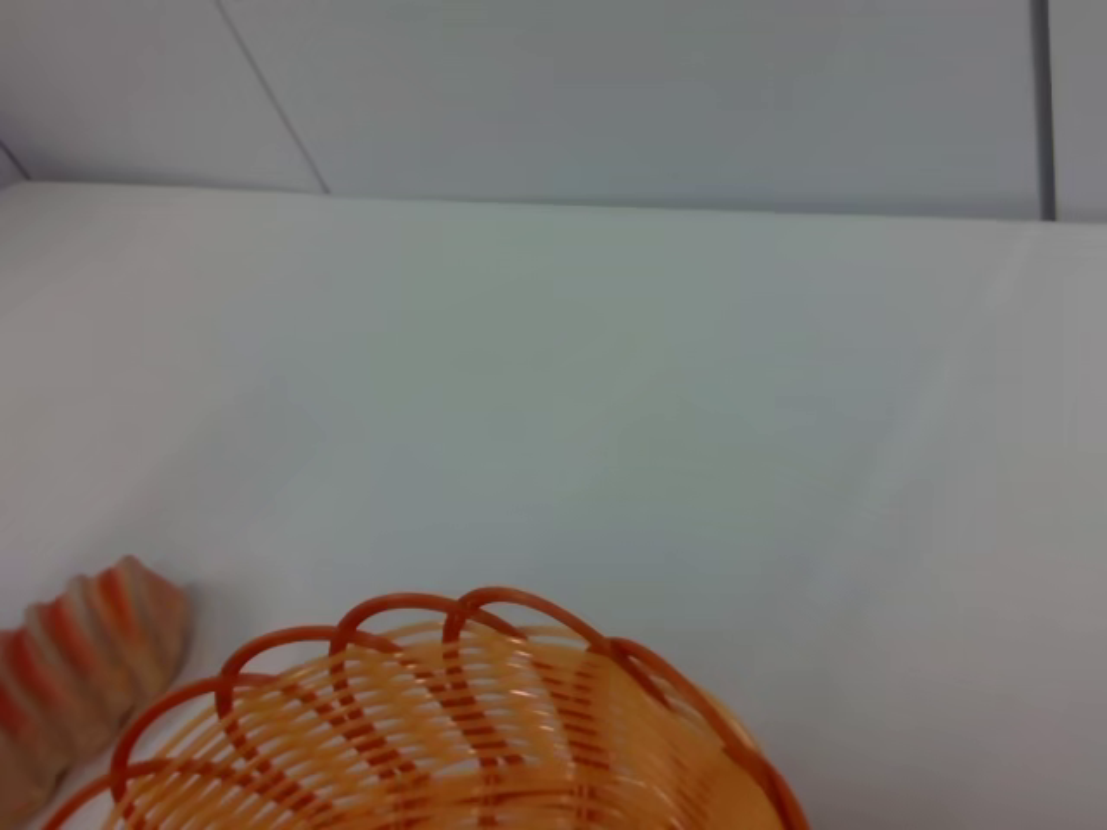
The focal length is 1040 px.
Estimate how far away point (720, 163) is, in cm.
47.5
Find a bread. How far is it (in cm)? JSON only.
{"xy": [80, 668], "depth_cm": 37.7}
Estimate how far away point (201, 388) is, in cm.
55.5
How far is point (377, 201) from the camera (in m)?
0.637
